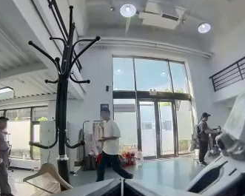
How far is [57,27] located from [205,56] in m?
6.561

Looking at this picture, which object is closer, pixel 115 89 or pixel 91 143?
pixel 91 143

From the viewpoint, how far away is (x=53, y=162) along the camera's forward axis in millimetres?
2804

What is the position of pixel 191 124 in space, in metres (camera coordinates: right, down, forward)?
(3.089, 1.076, 4.449)

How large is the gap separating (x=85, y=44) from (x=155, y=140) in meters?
4.758

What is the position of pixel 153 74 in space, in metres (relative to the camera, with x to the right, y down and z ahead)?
(1.354, -1.065, 4.919)

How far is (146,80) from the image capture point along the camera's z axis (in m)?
4.740

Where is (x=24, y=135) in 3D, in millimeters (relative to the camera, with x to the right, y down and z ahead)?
(-3943, 1302, 3395)

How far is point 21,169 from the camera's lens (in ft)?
8.943

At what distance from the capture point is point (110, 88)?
4.181m

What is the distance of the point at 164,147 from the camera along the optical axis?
3979 mm

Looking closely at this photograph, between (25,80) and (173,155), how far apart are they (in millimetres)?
5848

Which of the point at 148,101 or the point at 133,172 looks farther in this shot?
the point at 148,101

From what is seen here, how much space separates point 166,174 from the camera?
7.499ft

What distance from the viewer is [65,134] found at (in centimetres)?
44.3

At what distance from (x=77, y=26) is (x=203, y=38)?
591.9 centimetres

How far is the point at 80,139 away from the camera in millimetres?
3332

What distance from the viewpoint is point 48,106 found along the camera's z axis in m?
3.734

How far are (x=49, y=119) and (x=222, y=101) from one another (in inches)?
303.80

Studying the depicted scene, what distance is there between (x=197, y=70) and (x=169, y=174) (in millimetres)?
5021

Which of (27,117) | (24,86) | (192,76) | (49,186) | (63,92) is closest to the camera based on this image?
(63,92)

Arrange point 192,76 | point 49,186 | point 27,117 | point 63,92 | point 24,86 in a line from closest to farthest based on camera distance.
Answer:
point 63,92 → point 49,186 → point 24,86 → point 27,117 → point 192,76

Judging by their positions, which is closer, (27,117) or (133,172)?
(133,172)
